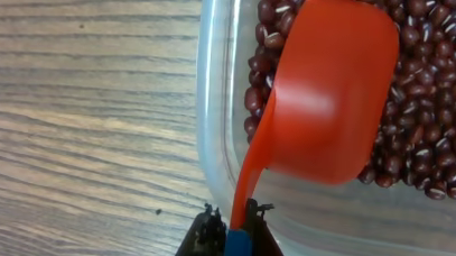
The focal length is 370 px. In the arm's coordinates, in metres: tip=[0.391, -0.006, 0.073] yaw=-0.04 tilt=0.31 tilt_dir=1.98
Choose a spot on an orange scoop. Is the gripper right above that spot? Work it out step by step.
Orange scoop: pixel (314, 138)
Where the gripper would land: (263, 148)
Error right in the image ≈ 0.020 m
Error up in the image ≈ 0.019 m
Image right, in the arm's axes = (cos(yaw), sin(yaw)) = (cos(-0.04), sin(-0.04)) = (0.999, -0.040)
Image up, in the arm's axes = (-sin(yaw), cos(yaw)) = (0.040, 0.999)
Move = error right · image right + error up · image up = 0.020 · (0.999, -0.040) + 0.019 · (0.040, 0.999) = (0.021, 0.018) m
Goal = tip + move = (0.391, -0.006) + (0.021, 0.018) = (0.412, 0.012) m
Distance to move = √(0.021² + 0.018²) = 0.028 m
Lined up (within 0.02 m)? 0.028 ≥ 0.02, so no
